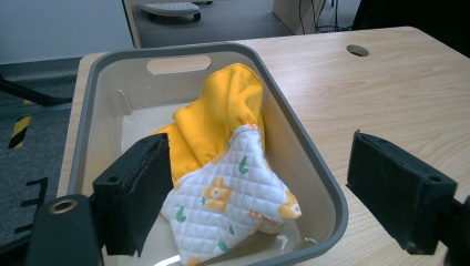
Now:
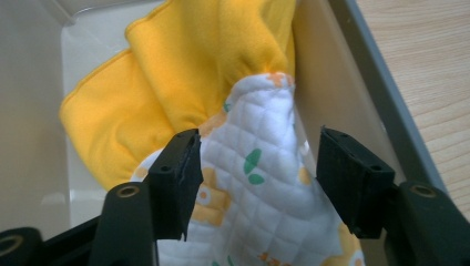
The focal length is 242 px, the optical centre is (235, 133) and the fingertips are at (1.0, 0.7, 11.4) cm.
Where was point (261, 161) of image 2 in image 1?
[247, 161]
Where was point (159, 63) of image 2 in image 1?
[191, 128]
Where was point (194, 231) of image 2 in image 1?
[209, 216]
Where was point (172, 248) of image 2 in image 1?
[193, 231]
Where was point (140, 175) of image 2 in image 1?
[176, 188]
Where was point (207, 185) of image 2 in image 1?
[218, 186]
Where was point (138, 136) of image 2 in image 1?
[177, 167]
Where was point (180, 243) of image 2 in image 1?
[198, 226]
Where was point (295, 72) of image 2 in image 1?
[265, 138]
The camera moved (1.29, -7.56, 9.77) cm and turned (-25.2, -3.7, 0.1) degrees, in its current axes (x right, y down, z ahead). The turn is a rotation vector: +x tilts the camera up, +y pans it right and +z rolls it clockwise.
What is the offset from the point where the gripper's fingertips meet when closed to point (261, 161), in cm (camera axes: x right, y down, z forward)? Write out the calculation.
Match in image 1: (247, 161)
Lens distortion: small
Corrected for the turn = (247, 161) rotated by (25.2, 3.7, -0.1) degrees = (264, 51)
Shift in y = 51 - 161 = -110 px
Pixels from centre = 51 - 133 = -82 px
Depth = (focal length · move down - pixels from centre · move ahead) / shift = (242 · (-7.56) - (-82) · 9.77) / (-110) = (-1829.52 - (-801.14)) / (-110) = -1028.38 / (-110) = 9.3 cm
Right of the camera = (x - centre x) · depth / focal length = (261 - 235) · 9.3 / 242 = 1.0 cm
Down from the camera = (y - centre y) · depth / focal length = (161 - 133) · 9.3 / 242 = 1.1 cm
Offset = (right, down, depth) - fingertips = (1.0, 1.1, 9.3) - (1.0, 0.7, 11.4) = (0.0, 0.4, -2.1) cm
Between the fingers? yes
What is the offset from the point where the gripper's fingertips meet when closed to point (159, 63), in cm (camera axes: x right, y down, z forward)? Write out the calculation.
Match in image 1: (191, 128)
Lens distortion: small
Corrected for the turn = (191, 128) rotated by (25.2, 3.7, -0.1) degrees = (203, 14)
Shift in y = 14 - 63 = -49 px
Pixels from centre = 14 - 133 = -119 px
Depth = (focal length · move down - pixels from centre · move ahead) / shift = (242 · (-7.56) - (-119) · 9.77) / (-49) = (-1829.52 - (-1162.63)) / (-49) = -666.89 / (-49) = 13.6 cm
Right of the camera = (x - centre x) · depth / focal length = (159 - 235) · 13.6 / 242 = -4.3 cm
Down from the camera = (y - centre y) · depth / focal length = (63 - 133) · 13.6 / 242 = -3.9 cm
Offset = (right, down, depth) - fingertips = (-4.3, -3.9, 13.6) - (1.0, 0.7, 11.4) = (-5.3, -4.6, 2.2) cm
Between the fingers? no
